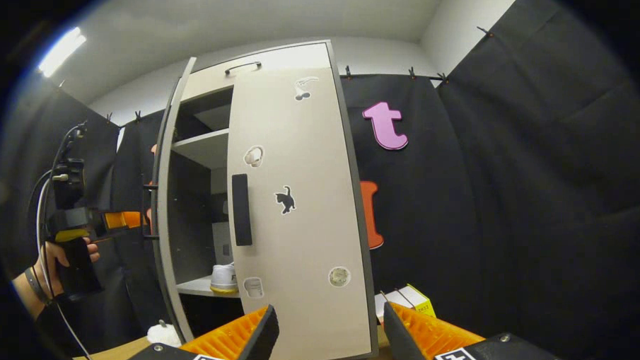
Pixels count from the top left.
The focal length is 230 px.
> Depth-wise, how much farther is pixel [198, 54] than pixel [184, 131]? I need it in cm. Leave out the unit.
110.5
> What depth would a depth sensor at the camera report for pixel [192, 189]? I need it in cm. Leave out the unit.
65.5
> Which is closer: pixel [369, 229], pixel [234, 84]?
pixel [234, 84]
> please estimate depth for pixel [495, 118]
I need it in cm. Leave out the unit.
71.0
